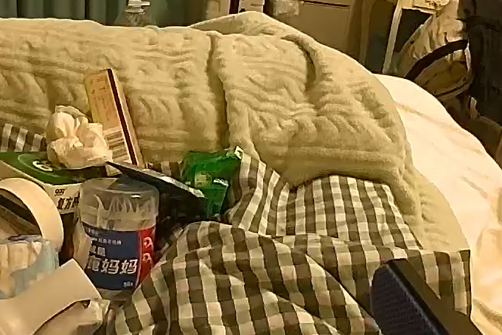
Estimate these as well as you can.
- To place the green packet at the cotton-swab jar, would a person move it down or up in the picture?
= down
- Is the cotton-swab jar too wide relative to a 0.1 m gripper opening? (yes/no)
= No.
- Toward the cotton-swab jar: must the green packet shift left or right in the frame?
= left
